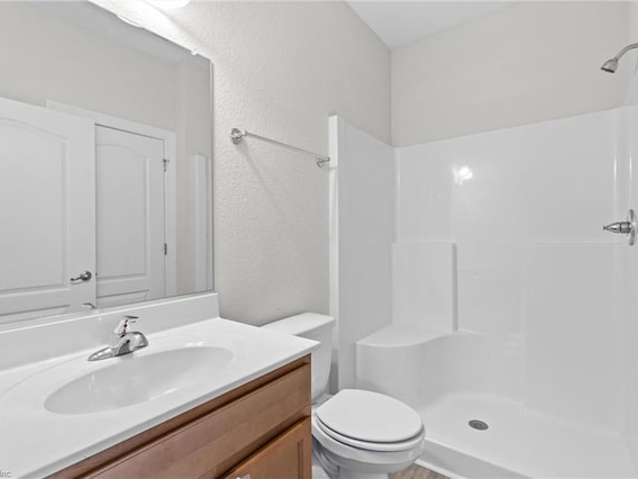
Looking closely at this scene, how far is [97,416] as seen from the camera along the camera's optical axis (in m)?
0.58

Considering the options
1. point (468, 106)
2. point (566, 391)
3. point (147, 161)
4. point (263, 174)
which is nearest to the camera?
point (147, 161)

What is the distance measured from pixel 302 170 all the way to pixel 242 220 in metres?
0.47

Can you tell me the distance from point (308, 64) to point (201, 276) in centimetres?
121

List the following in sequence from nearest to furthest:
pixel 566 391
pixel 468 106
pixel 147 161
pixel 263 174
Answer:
pixel 147 161
pixel 263 174
pixel 566 391
pixel 468 106

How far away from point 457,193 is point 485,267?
51 centimetres

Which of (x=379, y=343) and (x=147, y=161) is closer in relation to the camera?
(x=147, y=161)

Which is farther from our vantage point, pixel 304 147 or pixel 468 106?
pixel 468 106

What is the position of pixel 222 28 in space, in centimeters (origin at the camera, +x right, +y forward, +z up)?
(-37, 132, 80)

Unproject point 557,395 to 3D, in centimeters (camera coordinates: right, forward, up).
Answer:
(133, 185, -87)

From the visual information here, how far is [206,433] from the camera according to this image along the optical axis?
0.66 m

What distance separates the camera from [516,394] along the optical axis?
199 centimetres

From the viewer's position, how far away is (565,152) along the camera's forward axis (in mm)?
1881

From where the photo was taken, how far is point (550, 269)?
6.22ft

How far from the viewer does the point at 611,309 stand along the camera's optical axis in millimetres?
1734

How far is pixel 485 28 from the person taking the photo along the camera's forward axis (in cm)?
218

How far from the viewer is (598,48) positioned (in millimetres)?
1829

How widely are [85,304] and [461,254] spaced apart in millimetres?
2023

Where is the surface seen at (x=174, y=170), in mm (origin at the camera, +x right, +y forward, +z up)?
(-484, 1163, 232)

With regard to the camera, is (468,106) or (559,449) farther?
(468,106)

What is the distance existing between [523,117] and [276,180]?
1.62 m

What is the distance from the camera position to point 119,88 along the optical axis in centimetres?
104

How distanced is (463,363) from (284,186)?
1634 millimetres
